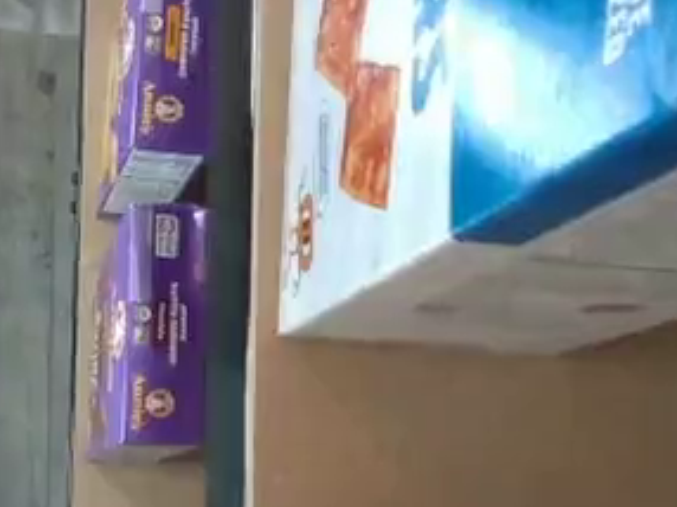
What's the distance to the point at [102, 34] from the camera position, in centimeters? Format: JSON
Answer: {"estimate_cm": 104.1}
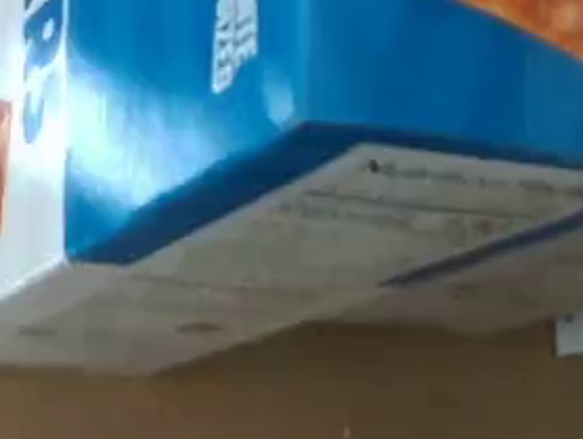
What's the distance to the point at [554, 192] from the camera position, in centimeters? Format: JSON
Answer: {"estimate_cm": 18.0}
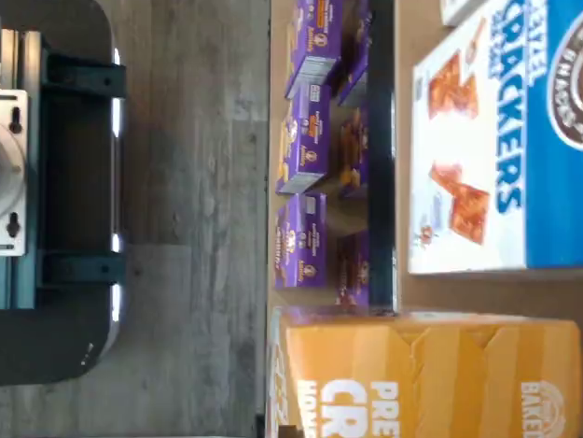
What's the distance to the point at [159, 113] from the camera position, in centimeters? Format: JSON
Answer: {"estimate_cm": 108.5}
